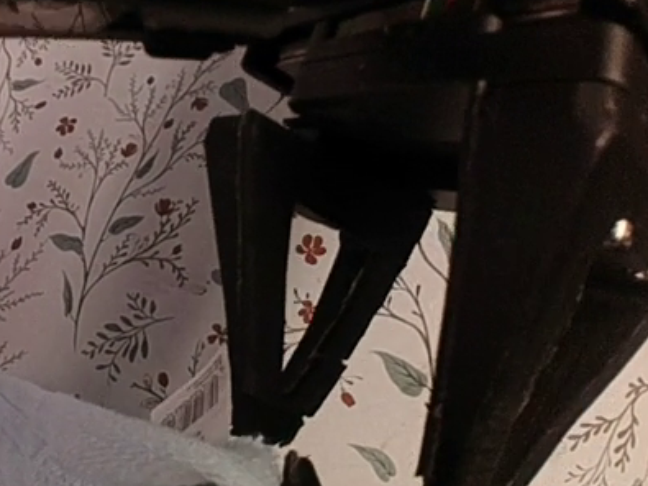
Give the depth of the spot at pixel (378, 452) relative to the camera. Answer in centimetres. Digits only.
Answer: 26.1
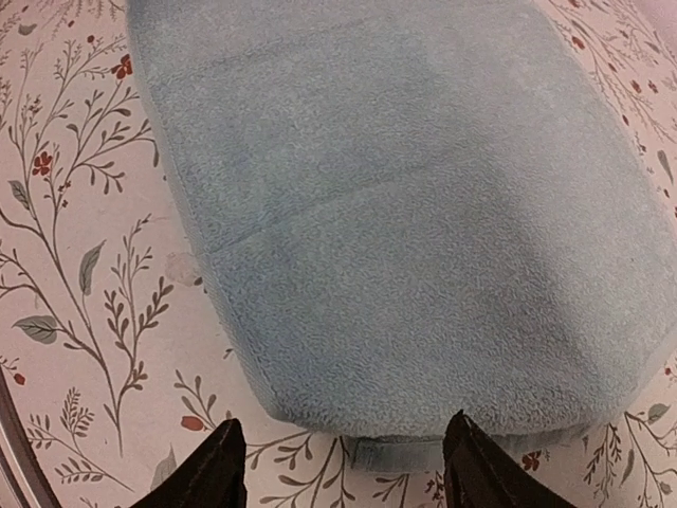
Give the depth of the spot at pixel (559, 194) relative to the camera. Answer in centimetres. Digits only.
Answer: 19.0
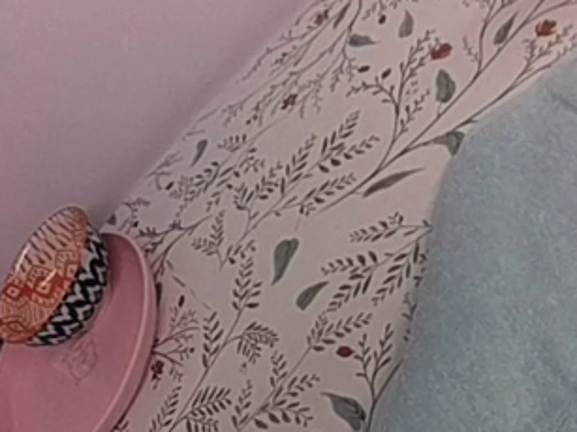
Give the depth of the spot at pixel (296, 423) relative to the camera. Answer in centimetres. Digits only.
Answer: 33.0
